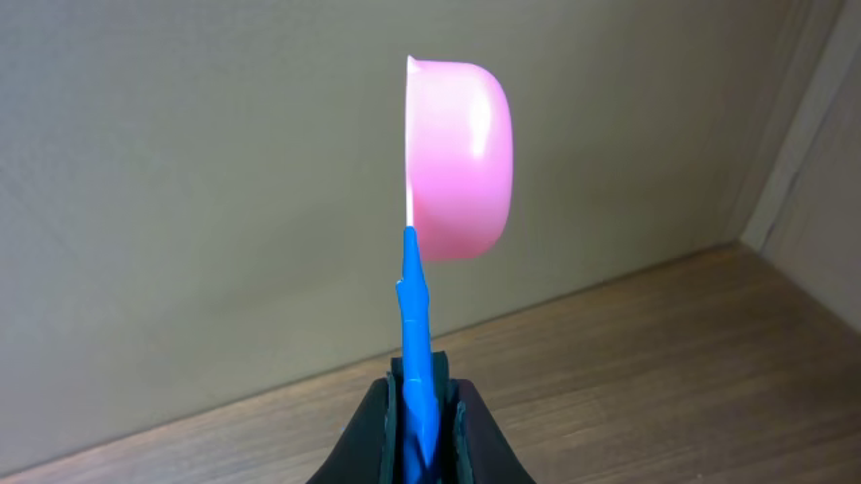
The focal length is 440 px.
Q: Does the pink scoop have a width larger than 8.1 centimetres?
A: No
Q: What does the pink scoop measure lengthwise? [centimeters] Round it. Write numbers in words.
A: Seven centimetres
